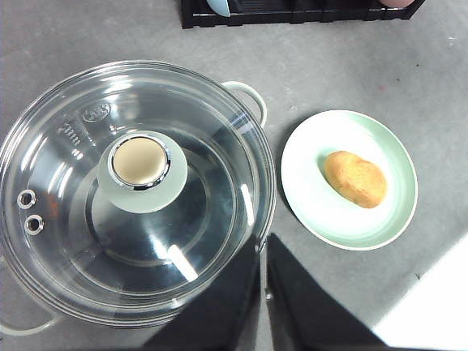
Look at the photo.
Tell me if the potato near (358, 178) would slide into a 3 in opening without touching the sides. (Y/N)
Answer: Y
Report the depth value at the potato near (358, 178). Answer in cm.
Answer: Its depth is about 48.9 cm.
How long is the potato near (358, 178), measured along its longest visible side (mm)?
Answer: 90 mm or so.
